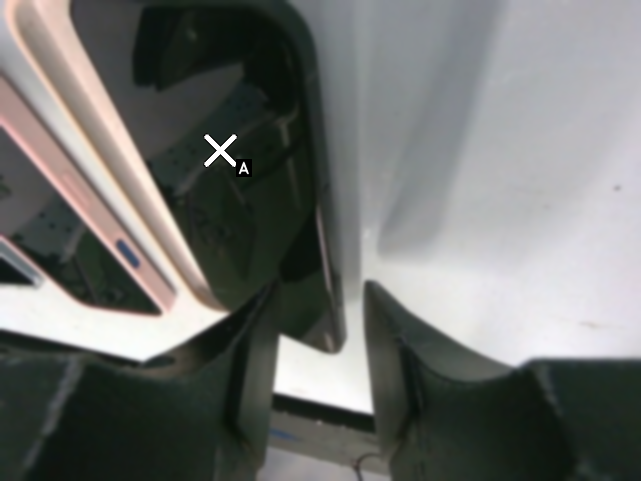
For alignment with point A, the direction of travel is left.
